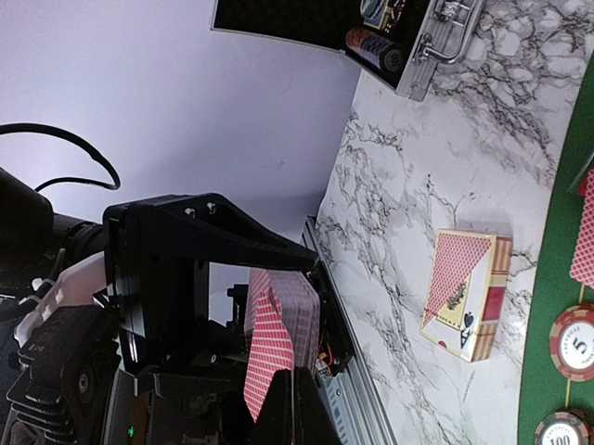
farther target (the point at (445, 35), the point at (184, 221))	The point at (445, 35)
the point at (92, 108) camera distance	45.1 cm
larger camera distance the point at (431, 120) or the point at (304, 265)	The point at (431, 120)
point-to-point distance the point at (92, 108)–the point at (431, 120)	51.2 cm
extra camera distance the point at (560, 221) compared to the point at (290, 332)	4.6 cm
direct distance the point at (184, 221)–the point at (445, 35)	29.9 cm
